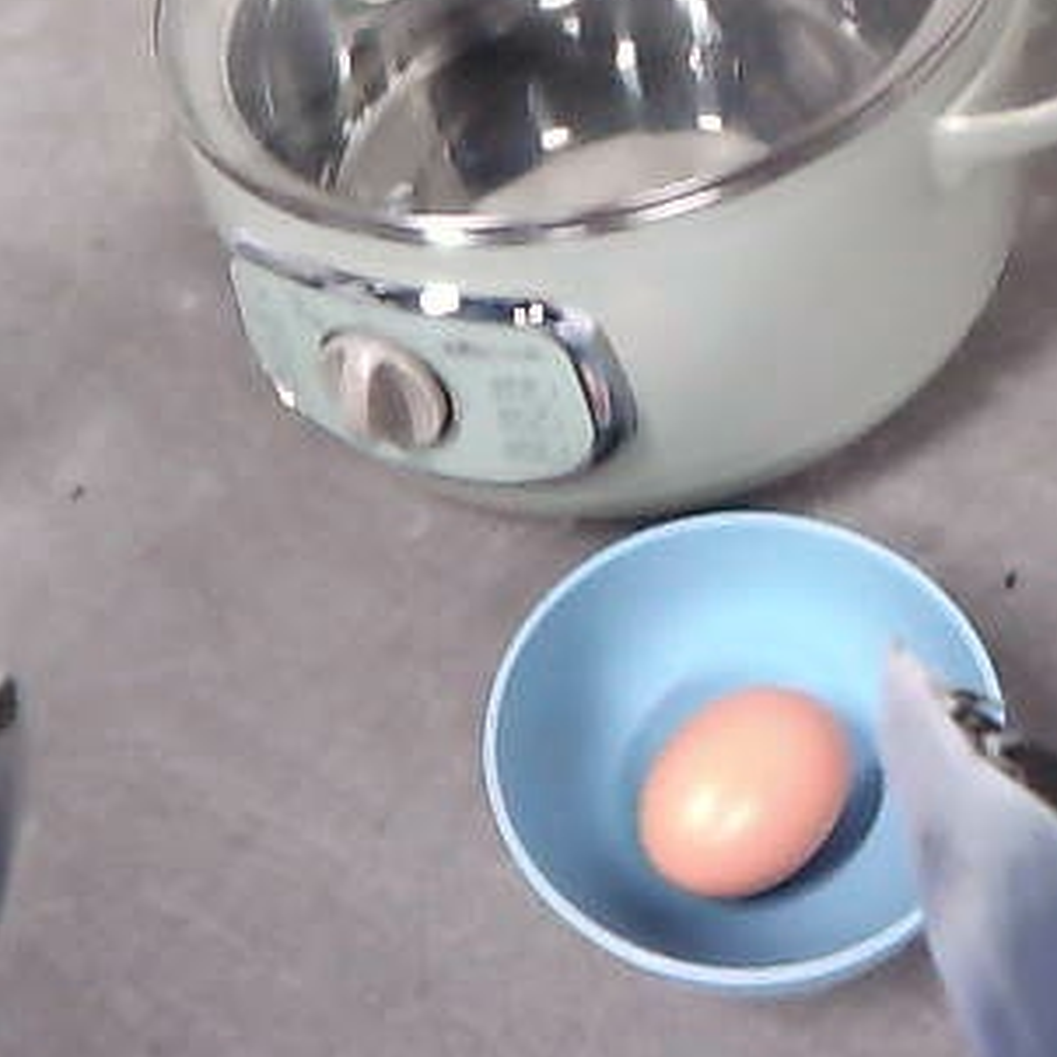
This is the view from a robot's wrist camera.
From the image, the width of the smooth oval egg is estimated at 55 mm.
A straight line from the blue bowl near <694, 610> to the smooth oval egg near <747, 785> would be 54 mm long.
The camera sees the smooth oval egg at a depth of 375 mm.
